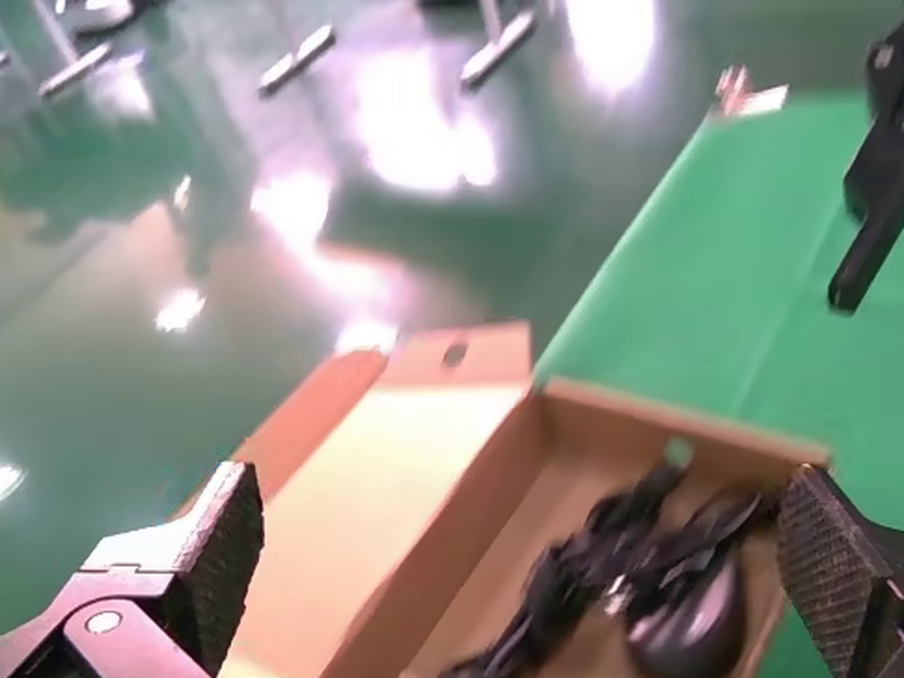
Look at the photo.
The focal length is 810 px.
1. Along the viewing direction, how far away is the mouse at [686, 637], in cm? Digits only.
39
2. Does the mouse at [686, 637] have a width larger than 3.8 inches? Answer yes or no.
No
